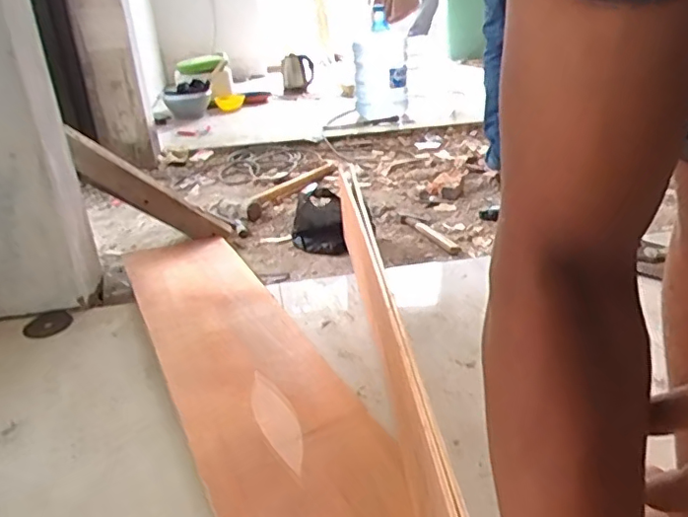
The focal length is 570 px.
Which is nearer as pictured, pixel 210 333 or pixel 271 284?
pixel 210 333

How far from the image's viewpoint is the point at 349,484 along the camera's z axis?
2.328 feet

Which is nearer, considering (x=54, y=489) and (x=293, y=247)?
(x=54, y=489)

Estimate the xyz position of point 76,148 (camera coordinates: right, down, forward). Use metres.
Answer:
(-0.590, -0.242, 1.249)

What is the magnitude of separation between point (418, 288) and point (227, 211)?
76.0 centimetres

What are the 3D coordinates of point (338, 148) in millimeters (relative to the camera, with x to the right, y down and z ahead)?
(-22, -447, 2304)

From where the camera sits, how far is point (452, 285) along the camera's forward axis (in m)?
1.16

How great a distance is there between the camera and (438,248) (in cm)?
137.5

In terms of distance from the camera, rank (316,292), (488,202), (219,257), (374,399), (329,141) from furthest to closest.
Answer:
(329,141)
(488,202)
(219,257)
(316,292)
(374,399)

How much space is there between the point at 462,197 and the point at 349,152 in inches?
27.42

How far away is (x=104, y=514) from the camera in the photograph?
712 millimetres

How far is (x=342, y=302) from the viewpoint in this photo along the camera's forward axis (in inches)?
45.18

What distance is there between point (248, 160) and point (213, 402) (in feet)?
5.06

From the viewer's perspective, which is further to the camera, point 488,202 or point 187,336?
point 488,202

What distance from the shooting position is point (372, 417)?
825 millimetres

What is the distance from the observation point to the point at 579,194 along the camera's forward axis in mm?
246

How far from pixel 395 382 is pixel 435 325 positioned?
0.21 metres

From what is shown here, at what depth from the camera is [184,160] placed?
7.446 ft

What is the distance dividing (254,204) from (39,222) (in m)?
0.67

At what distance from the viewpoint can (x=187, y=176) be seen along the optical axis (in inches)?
83.60

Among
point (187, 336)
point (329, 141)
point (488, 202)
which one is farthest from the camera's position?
point (329, 141)

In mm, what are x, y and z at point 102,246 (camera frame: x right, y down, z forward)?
(-711, -36, 1665)
